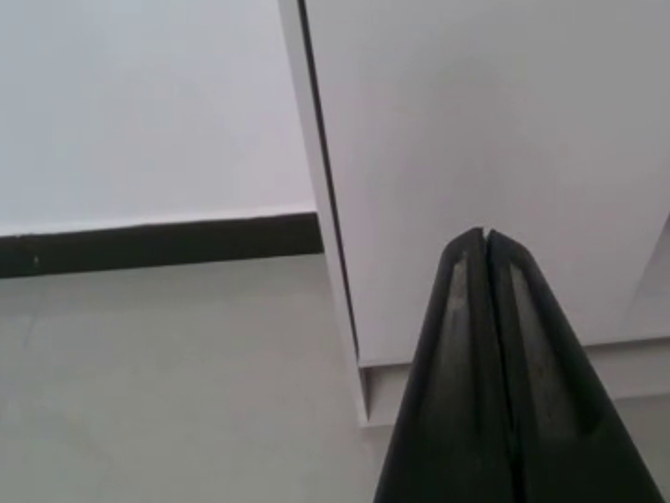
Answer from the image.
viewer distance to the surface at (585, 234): 37 cm.
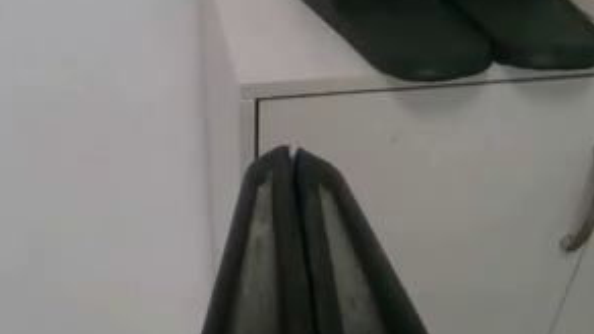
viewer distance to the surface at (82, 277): 71 cm.
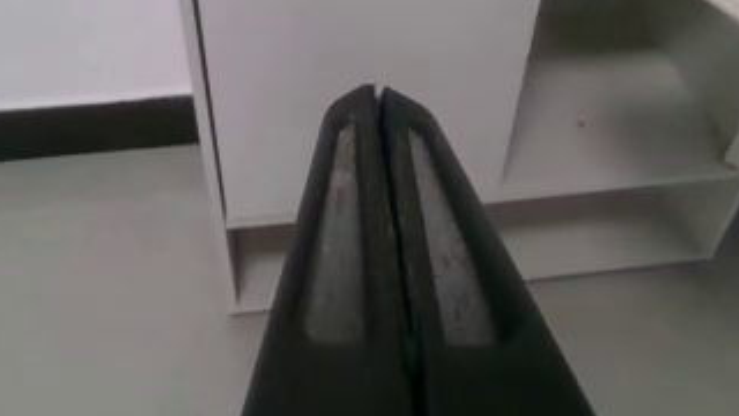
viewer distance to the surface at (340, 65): 49 cm.
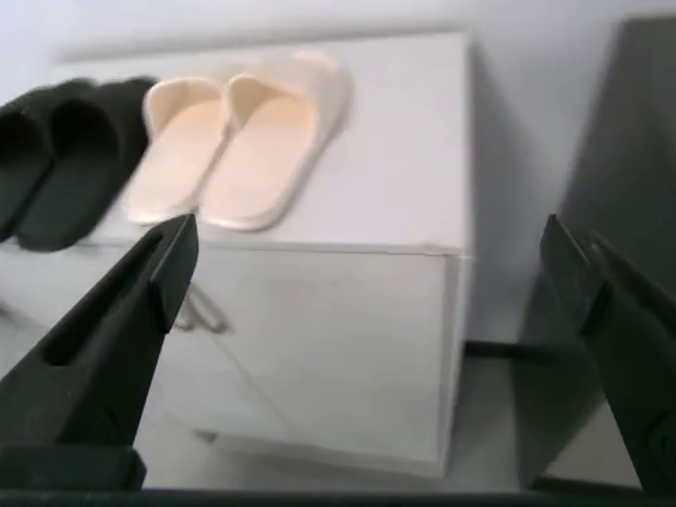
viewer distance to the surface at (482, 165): 61 cm.
